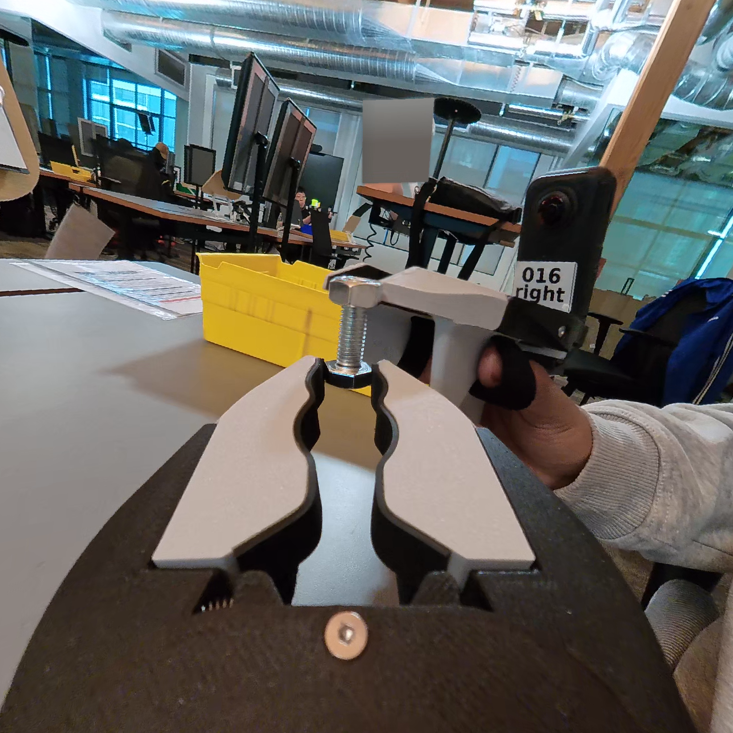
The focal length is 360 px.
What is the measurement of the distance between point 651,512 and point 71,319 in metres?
0.572

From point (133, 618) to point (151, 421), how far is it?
257 millimetres

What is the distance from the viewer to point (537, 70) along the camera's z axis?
13.974 ft

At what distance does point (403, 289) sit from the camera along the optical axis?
132 mm

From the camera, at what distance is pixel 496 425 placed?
0.716ft

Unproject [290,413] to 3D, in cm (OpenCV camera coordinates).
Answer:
(-2.1, 1.4, 9.7)

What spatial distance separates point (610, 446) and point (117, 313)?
544mm

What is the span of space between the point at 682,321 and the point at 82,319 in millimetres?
2434

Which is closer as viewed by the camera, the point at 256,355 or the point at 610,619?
the point at 610,619

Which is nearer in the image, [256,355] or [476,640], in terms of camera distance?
[476,640]

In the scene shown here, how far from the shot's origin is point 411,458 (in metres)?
0.083

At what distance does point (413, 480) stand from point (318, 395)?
5.1 cm

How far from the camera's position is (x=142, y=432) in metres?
0.255

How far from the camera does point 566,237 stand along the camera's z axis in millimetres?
216

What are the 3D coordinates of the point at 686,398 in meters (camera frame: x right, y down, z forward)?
(1.488, 0.163, 1.737)

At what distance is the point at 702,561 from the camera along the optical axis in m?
0.251

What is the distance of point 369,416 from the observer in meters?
0.378

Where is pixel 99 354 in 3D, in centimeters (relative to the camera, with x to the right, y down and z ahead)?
(-26.6, -1.0, 34.7)

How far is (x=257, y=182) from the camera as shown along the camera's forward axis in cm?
113.6

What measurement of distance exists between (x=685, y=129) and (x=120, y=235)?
5557mm
